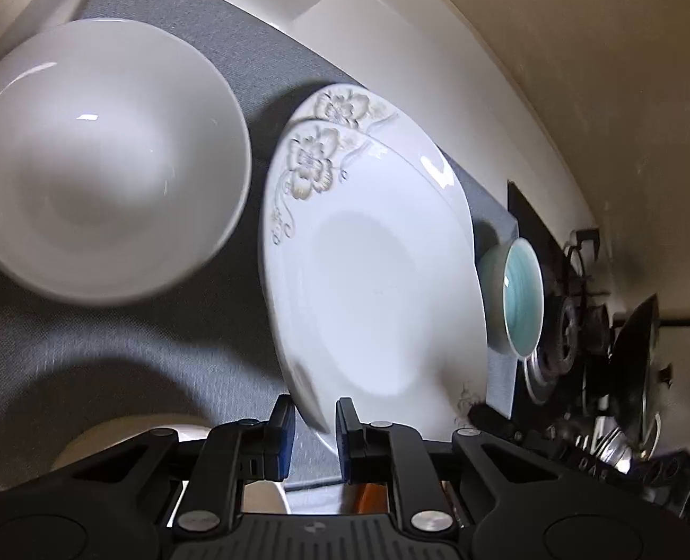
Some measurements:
How far is point [240, 381] from where the picture was taken (millimetres)? A rough figure will do. Tell me briefly.
I'd estimate 199 millimeters.
what depth is the grey mat at [108, 355] at
(Unit: millimetres) A rough figure will do. Tell me briefly.
That's 155 millimeters.
please estimate depth for point [41, 308]
(Unit: millimetres) A rough figure will do. Tell me briefly.
Its depth is about 135 millimeters.
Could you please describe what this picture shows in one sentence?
A black gripper reaches over a grey surface holding a white bowl, white plates with a floral pattern and a small cup or bowl that is teal inside, with a dark stove and cookware off to the right.
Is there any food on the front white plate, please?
No, it's empty.
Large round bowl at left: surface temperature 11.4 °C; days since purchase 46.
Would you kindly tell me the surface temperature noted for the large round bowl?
11.4 °C
Which sits further from the lens, the teal bowl at [521, 298] or the white bowl at [102, 164]? Tell me briefly.
It would be the teal bowl.
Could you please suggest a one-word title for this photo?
Tableware
